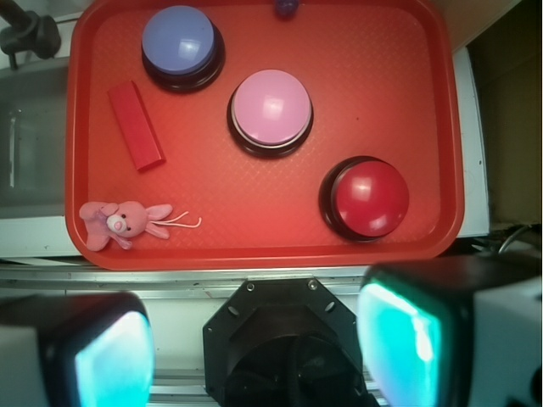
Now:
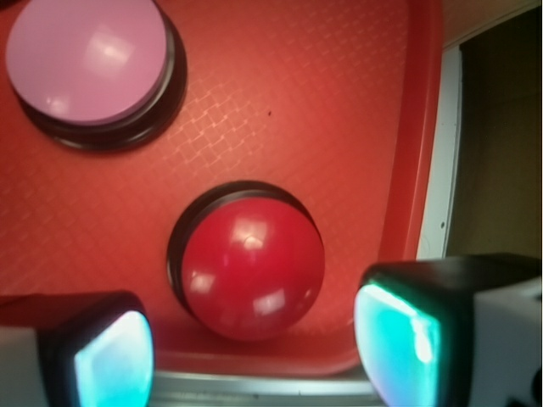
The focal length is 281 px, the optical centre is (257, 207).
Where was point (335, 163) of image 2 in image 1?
[401, 137]
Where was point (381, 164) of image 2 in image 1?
[429, 132]
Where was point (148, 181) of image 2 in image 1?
[302, 168]
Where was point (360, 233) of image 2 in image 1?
[425, 176]
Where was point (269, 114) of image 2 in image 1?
[357, 119]
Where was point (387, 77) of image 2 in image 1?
[421, 80]
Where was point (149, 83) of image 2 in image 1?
[306, 118]
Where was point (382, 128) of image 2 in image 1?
[425, 111]
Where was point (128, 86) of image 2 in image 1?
[297, 122]
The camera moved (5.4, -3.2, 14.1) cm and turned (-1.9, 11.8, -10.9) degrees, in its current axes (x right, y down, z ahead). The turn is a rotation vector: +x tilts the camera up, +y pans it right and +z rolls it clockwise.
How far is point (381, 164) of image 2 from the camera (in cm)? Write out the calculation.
Match in image 1: (429, 132)
Lens distortion: too large to triangulate
Depth ~ 18.3 cm
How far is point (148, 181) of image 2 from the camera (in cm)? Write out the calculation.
Match in image 1: (302, 168)
Lens distortion: small
Without the rotation = (302, 168) rotated by (1.9, -11.8, 10.9) degrees = (252, 163)
Parallax in x = 252 - 148 = 104 px
Pixels from centre = 252 - 257 = -5 px
Depth = (focal length * move right - pixels from centre * move ahead) / parallax = (281 * 5.4 - (-5) * 14.1) / 104 = (1517.4 - (-70.5)) / 104 = 1587.9 / 104 = 15.3 cm
